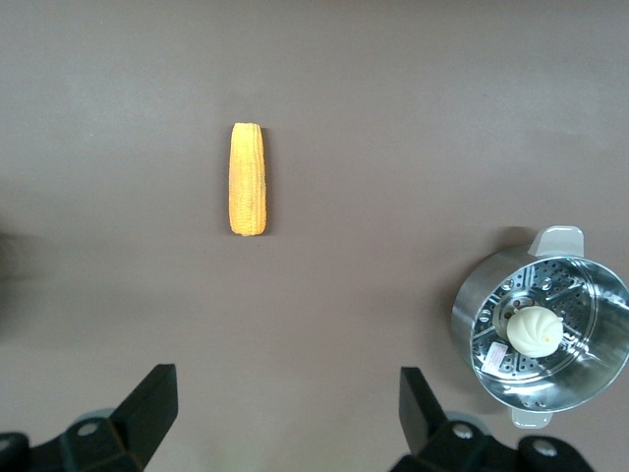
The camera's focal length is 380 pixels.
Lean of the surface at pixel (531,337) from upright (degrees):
68
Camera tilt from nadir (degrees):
11
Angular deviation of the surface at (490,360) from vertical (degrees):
87
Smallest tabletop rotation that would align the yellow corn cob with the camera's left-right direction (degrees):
88
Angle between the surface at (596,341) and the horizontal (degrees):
70
